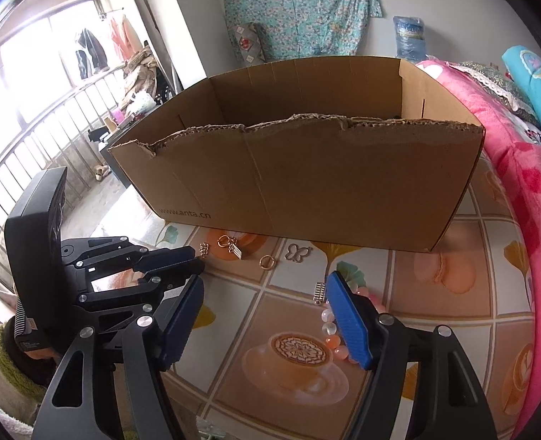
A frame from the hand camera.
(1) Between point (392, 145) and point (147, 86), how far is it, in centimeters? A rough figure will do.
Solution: 206 centimeters
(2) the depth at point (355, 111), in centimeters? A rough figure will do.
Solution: 28 centimeters
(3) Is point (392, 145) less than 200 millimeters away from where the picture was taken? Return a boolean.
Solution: true
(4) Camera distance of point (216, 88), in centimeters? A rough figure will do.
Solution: 31 centimeters
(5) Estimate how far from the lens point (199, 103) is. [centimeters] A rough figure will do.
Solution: 29 centimeters
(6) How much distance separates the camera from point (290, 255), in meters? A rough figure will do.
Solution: 0.18 meters
